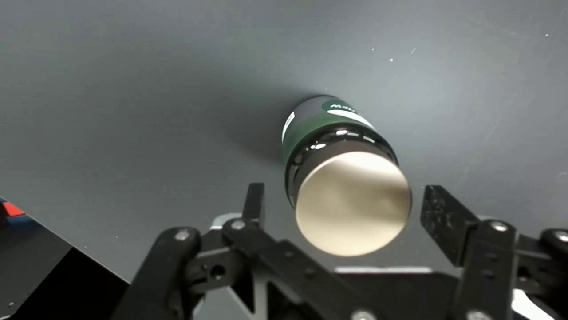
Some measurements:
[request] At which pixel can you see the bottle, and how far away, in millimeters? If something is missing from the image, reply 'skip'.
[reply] (328, 120), 183 mm
